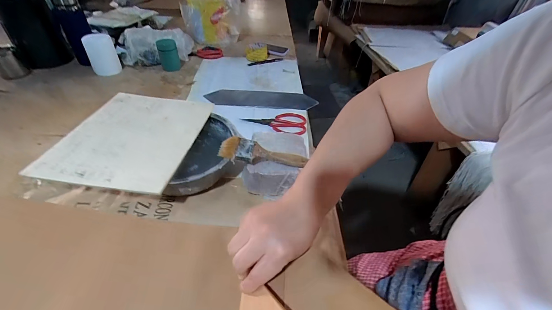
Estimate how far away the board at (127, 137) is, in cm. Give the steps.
Edge pixels: (19, 173), (212, 104)
Real size parallel to the image plane ≈ 40.3 cm
Size in the image = sqrt((212 - 19)^2 + (173 - 104)^2) = 205 px
Focal length ≈ 260 px
Depth = focal length * real size / size in the image = 260 * 40.3 / 205 = 51.1 cm
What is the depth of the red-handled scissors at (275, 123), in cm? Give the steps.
Edge pixels: (240, 118), (306, 129)
Real size parallel to the image plane ≈ 18.2 cm
Size in the image = sqrt((306 - 240)^2 + (129 - 118)^2) = 67 px
Depth = focal length * real size / size in the image = 260 * 18.2 / 67 = 70.6 cm
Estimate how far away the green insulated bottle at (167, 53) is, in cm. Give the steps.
Edge pixels: (164, 38), (173, 71)
Real size parallel to the image plane ≈ 12.0 cm
Size in the image = sqrt((173 - 164)^2 + (71 - 38)^2) = 34 px
Depth = focal length * real size / size in the image = 260 * 12.0 / 34 = 91.8 cm
